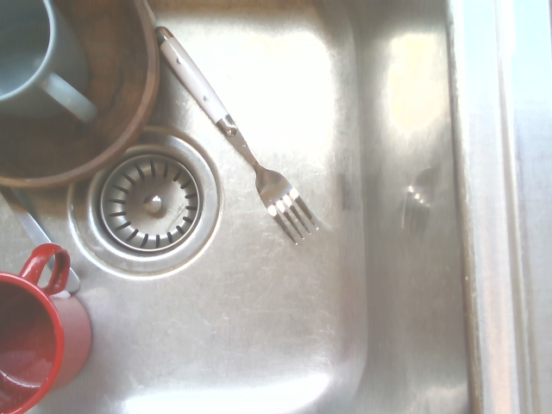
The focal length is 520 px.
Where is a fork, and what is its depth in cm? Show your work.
Position in the image: (280, 197)
Endpoints: (166, 27), (293, 216)
Apparent size = sqrt((293 - 166)^2 + (216 - 27)^2) = 228 px
Real size ≈ 17.9 cm
Distance from the camera = focal length * real size / apparent size = 520 * 17.9 / 228 = 40.8 cm
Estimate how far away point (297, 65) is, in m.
0.416
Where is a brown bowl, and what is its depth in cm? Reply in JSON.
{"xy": [54, 151], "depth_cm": 39.9}
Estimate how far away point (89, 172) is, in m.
0.361
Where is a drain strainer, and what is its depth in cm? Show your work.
Position in the image: (150, 198)
Endpoints: (100, 203), (198, 203)
Apparent size = 198 - 100 = 98 px
Real size ≈ 7.8 cm
Distance from the camera = focal length * real size / apparent size = 520 * 7.8 / 98 = 41.4 cm
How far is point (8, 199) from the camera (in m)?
0.405
